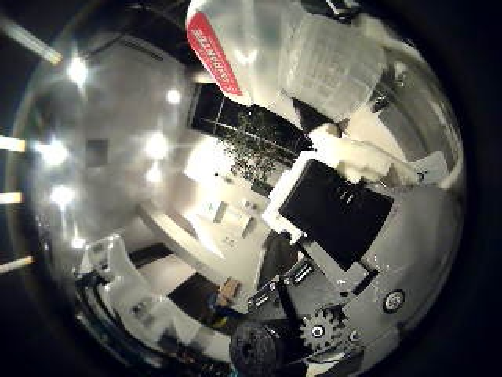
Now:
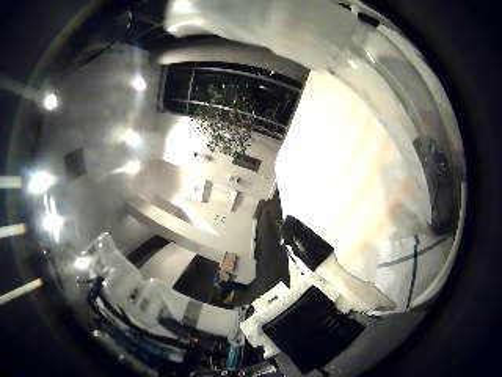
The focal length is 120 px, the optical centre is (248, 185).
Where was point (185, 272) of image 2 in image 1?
[181, 286]
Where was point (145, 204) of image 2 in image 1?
[156, 211]
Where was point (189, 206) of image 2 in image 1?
[199, 223]
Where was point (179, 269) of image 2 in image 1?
[176, 282]
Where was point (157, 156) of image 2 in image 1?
[178, 168]
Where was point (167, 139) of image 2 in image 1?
[190, 154]
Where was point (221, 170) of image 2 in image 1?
[239, 194]
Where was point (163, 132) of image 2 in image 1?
[188, 147]
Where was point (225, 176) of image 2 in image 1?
[241, 201]
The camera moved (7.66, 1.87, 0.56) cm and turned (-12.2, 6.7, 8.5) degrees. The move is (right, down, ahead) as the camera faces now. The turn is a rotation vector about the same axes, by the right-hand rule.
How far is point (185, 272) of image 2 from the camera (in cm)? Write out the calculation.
Same point in image 1: (181, 286)
Lens distortion: too large to triangulate
Depth ≈ 332.0 cm
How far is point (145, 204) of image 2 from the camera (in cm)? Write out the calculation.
Same point in image 1: (156, 211)
Lens distortion: too large to triangulate
Depth ≈ 319.7 cm
